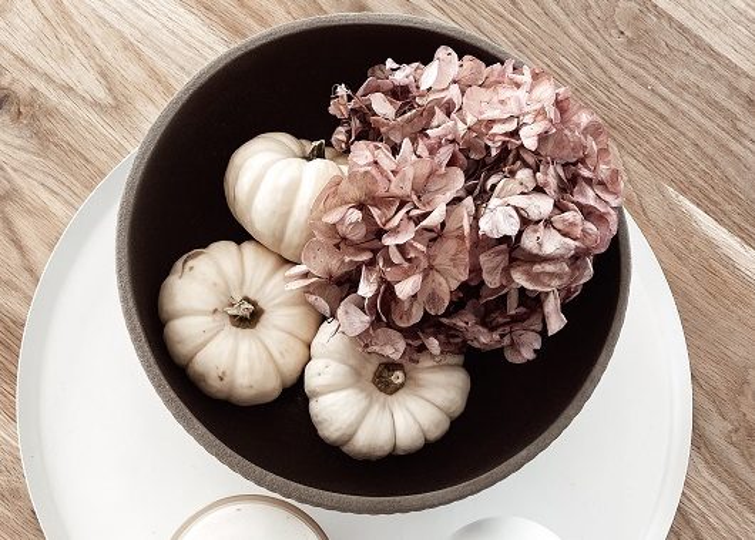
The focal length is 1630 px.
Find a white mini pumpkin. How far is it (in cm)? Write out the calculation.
Location: (237, 322)
Edge pixels: (191, 252), (279, 392)
Apparent size = √((279 - 191)² + (392 - 252)²) = 165 px
Physical size ≈ 8.5 cm
Distance = focal length × physical size / apparent size = 1630 × 8.5 / 165 = 84.0 cm
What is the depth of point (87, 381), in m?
0.883
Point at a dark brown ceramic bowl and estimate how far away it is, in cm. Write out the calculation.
Location: (202, 215)
Edge pixels: (185, 87), (489, 485)
Apparent size = √((489 - 185)² + (485 - 87)²) = 501 px
Physical size ≈ 25.7 cm
Distance = focal length × physical size / apparent size = 1630 × 25.7 / 501 = 83.6 cm
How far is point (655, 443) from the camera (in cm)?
90.1
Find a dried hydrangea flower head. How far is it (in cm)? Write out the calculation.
Location: (459, 207)
Edge pixels: (339, 321), (573, 99)
Apparent size = √((573 - 339)² + (321 - 99)²) = 323 px
Physical size ≈ 15.0 cm
Distance = focal length × physical size / apparent size = 1630 × 15.0 / 323 = 75.7 cm
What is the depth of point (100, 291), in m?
0.889
